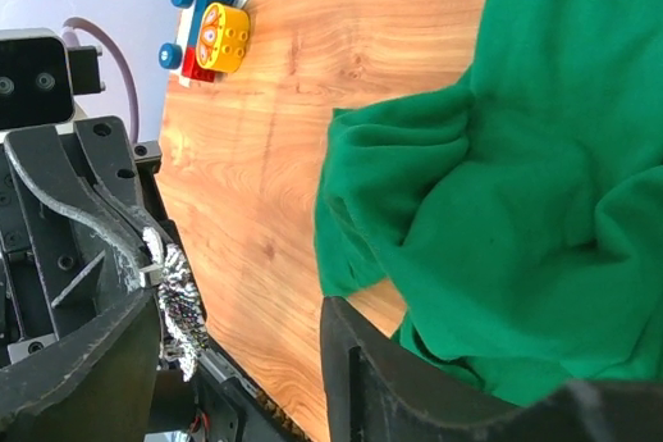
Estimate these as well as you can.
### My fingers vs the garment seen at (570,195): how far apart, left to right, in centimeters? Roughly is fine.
13 centimeters to the right or so.

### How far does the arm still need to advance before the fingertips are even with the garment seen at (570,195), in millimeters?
Something like 75 millimeters.

